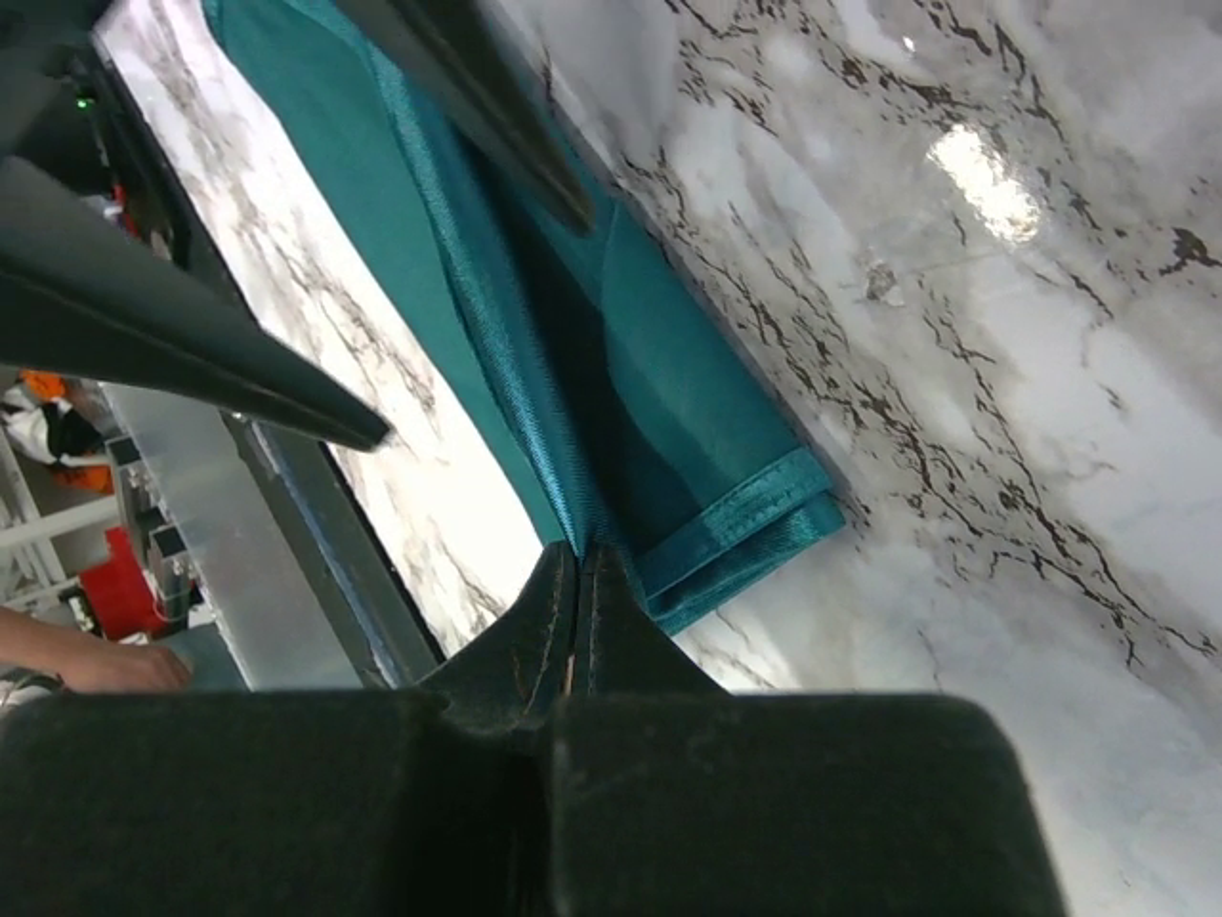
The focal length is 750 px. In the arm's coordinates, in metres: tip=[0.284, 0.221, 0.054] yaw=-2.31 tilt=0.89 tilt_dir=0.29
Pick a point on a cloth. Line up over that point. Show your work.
Cloth: pixel (634, 438)
Going straight down, the gripper lands at: (675, 515)
Offset right in the picture: about -0.012 m
Offset up in the picture: about 0.015 m
Picture right, in the arm's axes = (cos(yaw), sin(yaw)) = (cos(-2.31), sin(-2.31)) = (-0.674, -0.739)
Picture up, in the arm's axes = (-sin(yaw), cos(yaw)) = (0.739, -0.674)
Move = offset right * picture right + offset up * picture up = -0.012 * (-0.674, -0.739) + 0.015 * (0.739, -0.674) = (0.019, -0.001) m
New position = tip + move = (0.284, 0.221) + (0.019, -0.001) = (0.303, 0.220) m
Length of the move = sqrt(0.019^2 + (-0.001)^2) = 0.019 m
Lined up already (within 0.02 m)? 0.019 < 0.02, so yes
